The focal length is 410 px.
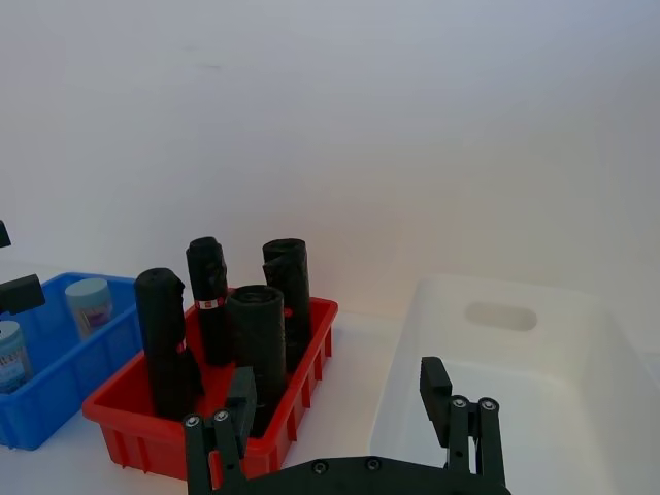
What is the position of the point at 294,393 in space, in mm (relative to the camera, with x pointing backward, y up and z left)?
(-364, -131, 30)

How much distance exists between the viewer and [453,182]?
1.671ft

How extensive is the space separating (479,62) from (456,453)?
0.449m

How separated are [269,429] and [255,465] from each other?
0.107 feet

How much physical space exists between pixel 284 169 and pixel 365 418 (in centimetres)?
33.7

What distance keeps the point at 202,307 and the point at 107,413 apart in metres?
0.154

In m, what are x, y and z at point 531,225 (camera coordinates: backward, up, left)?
(-0.501, 0.028, -0.252)

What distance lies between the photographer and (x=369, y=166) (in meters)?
0.532

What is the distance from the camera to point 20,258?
788 mm

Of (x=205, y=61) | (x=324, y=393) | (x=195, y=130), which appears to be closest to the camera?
(x=324, y=393)

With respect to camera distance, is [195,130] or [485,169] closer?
[485,169]

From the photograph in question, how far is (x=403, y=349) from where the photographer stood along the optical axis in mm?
382

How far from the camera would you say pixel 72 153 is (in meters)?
0.659

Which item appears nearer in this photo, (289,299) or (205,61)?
(289,299)

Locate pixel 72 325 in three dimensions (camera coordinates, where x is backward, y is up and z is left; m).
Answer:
(-0.589, -0.113, 0.374)

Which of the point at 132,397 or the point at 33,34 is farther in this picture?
the point at 33,34

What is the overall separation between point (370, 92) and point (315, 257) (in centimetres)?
24.3

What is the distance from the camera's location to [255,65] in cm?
52.9

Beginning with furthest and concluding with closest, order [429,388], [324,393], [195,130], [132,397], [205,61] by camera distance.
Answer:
[195,130]
[205,61]
[324,393]
[132,397]
[429,388]

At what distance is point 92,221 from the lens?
0.701 metres

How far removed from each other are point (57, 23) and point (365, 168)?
0.499m

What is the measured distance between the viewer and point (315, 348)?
43.0cm

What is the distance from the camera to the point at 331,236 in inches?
23.06
